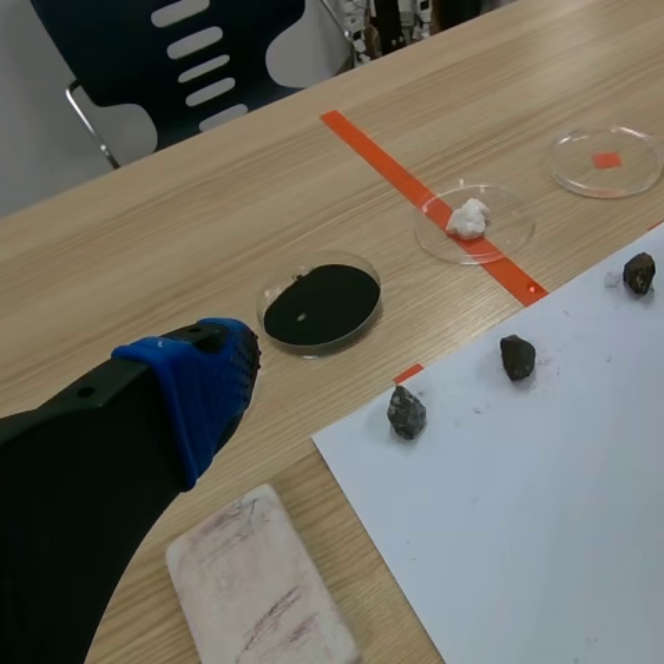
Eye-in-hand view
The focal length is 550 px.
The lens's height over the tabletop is 0.280 m.
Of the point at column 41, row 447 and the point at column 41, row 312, the point at column 41, row 312 is lower.
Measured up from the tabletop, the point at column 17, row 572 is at 0.221 m.
